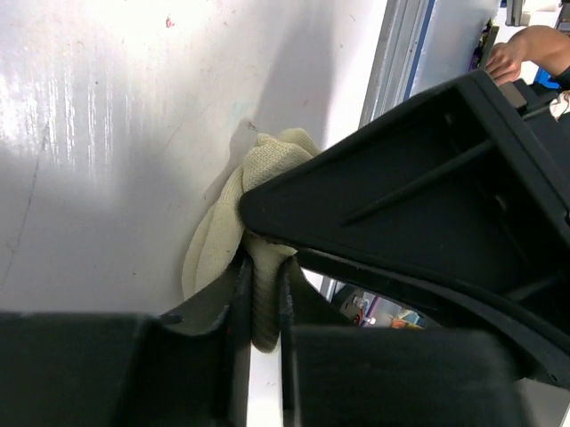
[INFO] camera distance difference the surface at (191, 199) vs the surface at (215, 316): 4.0 centimetres
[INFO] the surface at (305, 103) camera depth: 16.0 centimetres
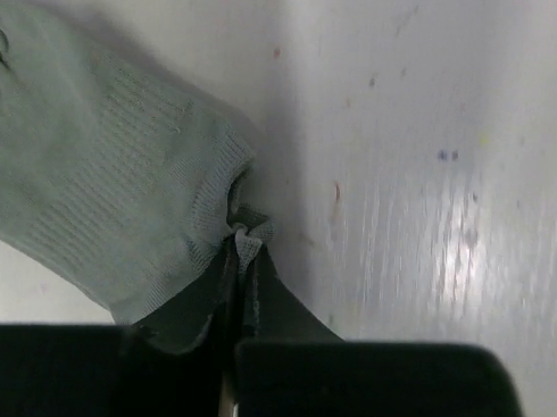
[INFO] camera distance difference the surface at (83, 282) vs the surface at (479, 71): 2.0 centimetres
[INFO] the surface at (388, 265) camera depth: 14.7 centimetres
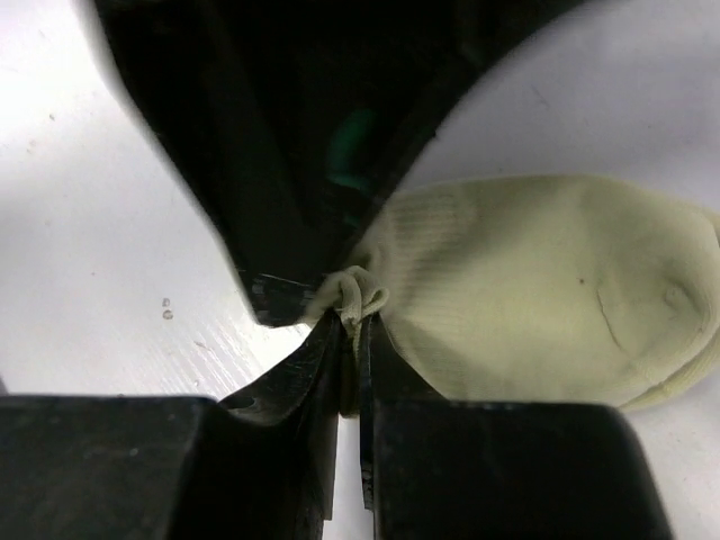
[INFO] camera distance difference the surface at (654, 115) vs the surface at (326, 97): 6.8 centimetres
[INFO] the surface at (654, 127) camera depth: 14.1 centimetres
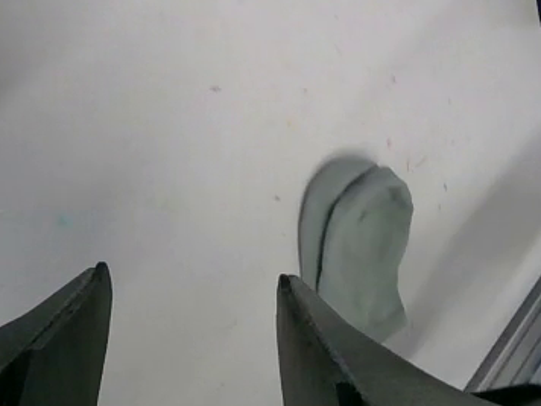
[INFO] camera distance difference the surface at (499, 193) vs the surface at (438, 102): 7.8 centimetres
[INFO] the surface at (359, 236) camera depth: 39.2 centimetres
